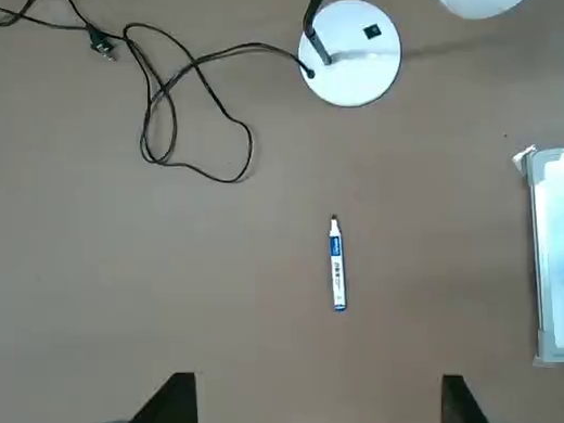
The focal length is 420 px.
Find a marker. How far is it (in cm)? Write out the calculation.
Location: (337, 263)
Endpoints: (333, 216), (340, 310)
Span in pixels = √((340 − 333)² + (310 − 216)²) = 94 px
Real span ≈ 13.4 cm
Depth = focal length × real span ÷ span in pixels = 420 × 13.4 ÷ 94 = 59.9 cm
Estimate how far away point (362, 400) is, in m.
0.620
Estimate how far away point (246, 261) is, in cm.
61.4
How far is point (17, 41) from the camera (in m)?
0.607
